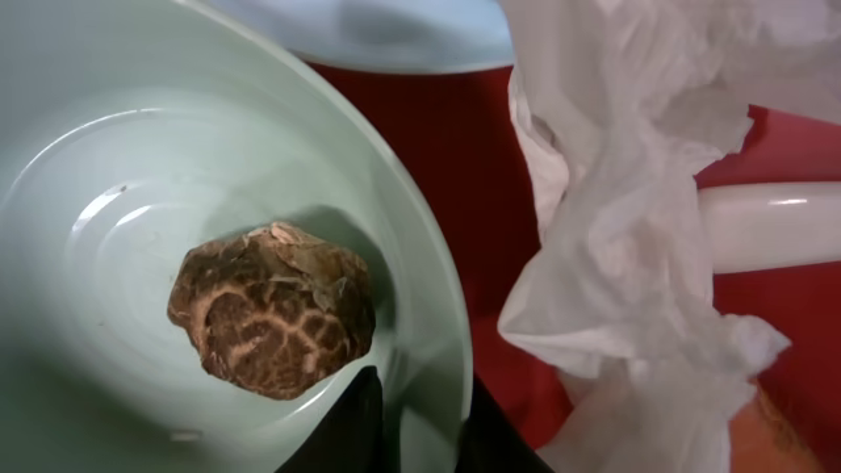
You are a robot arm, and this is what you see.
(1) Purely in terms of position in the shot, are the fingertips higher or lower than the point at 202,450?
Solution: higher
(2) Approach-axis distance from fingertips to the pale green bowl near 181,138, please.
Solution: roughly 3.3 centimeters
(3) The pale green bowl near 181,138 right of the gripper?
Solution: no
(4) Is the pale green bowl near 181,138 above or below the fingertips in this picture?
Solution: above
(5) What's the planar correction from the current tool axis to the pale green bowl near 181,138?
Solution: left by 5.8 centimeters, up by 4.8 centimeters
